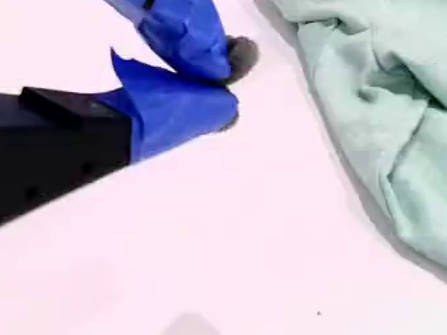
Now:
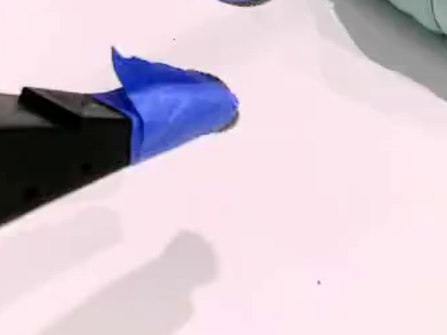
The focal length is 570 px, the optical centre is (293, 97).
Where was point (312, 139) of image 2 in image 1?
[293, 168]
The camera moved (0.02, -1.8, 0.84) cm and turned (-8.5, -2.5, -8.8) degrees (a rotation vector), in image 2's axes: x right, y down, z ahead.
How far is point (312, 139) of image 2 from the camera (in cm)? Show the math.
Match in image 1: (293, 168)
Lens distortion: too large to triangulate
Estimated depth ≈ 19.6 cm
